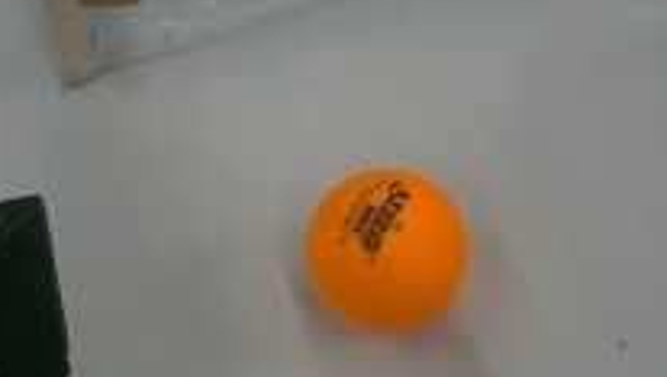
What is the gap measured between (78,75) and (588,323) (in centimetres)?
16.8

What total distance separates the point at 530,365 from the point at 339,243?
0.063 meters

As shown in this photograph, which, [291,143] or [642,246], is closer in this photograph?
[642,246]

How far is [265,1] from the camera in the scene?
0.239 m

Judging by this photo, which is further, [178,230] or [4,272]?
[178,230]

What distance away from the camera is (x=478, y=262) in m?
0.193

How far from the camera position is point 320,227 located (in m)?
0.166

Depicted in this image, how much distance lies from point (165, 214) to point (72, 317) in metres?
0.038

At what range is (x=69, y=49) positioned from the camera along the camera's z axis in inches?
8.44

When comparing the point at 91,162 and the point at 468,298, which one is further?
the point at 91,162

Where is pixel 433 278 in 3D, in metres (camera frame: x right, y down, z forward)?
(0.023, 0.021, 0.158)

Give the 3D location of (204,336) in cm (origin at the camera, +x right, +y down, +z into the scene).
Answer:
(-3.4, 4.0, 18.6)

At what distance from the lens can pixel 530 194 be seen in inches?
7.94

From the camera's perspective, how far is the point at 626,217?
19.7 cm

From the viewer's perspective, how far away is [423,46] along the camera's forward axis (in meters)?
0.229

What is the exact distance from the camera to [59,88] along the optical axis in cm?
22.6

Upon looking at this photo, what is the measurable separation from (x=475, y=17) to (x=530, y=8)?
19mm

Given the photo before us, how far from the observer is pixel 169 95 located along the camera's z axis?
224 mm

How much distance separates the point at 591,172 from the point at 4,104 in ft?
0.594

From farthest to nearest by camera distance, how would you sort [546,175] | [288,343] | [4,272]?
[546,175] > [288,343] > [4,272]

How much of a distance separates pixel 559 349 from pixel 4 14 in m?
0.206

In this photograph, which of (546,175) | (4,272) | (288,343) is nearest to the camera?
(4,272)

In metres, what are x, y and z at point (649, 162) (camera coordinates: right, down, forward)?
(0.094, -0.008, 0.205)
